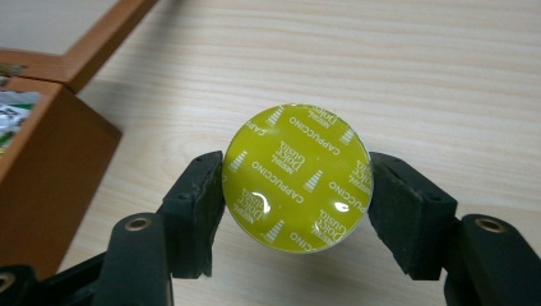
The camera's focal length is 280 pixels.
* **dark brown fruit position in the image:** Dark brown fruit not found
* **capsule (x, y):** [296, 172]
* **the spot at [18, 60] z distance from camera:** 5.8 in
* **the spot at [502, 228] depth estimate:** 2.4 in
